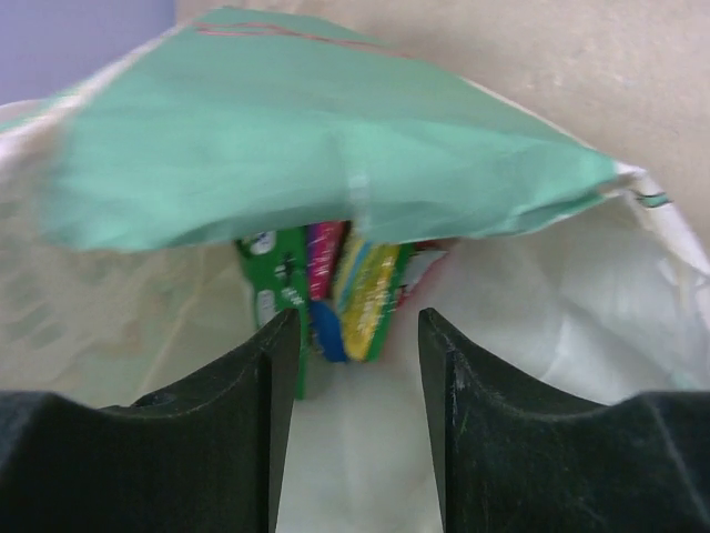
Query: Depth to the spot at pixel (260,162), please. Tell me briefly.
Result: That's 101 mm.
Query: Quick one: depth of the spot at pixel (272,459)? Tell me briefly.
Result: 103 mm or so.
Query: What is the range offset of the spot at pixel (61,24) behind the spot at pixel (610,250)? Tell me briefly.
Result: It's 314 mm farther away.
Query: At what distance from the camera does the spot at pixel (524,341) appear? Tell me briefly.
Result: It's about 235 mm away.
